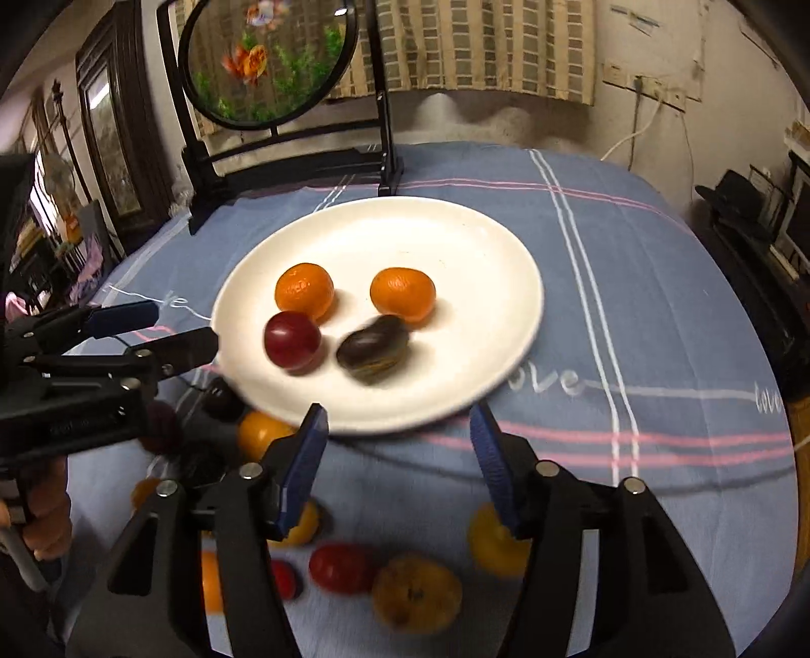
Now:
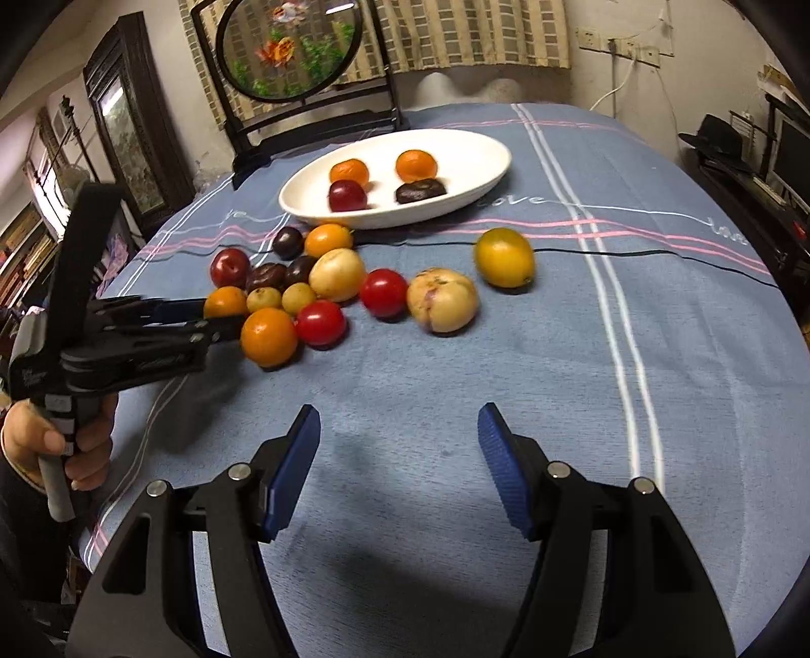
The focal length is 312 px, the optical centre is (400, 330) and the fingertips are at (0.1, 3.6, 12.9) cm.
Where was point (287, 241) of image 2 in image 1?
[221, 400]
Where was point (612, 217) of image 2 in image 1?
[660, 420]
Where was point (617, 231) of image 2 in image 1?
[662, 455]
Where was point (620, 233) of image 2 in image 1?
[665, 459]
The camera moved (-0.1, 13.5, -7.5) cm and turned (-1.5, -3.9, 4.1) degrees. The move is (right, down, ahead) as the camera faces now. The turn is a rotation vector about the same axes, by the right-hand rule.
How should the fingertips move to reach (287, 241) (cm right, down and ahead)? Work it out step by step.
In image 1: (221, 400)
Lens distortion: too large to triangulate
Depth by eye ≈ 26.4 cm
Right of the camera ≈ -10.4 cm
Down from the camera ≈ -8.1 cm
Offset = (right, down, depth) - fingertips = (-10.4, -8.1, 26.4) - (0.1, 3.6, 12.9) = (-10.5, -11.7, 13.5) cm
Between the fingers? no
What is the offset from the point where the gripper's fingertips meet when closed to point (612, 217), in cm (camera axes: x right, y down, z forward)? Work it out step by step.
In image 1: (660, 420)
Lens distortion: too large to triangulate
Depth by eye ≈ 20.7 cm
Right of the camera ≈ 17.9 cm
Down from the camera ≈ -9.6 cm
Offset = (right, down, depth) - fingertips = (17.9, -9.6, 20.7) - (0.1, 3.6, 12.9) = (17.8, -13.2, 7.8) cm
Between the fingers? no
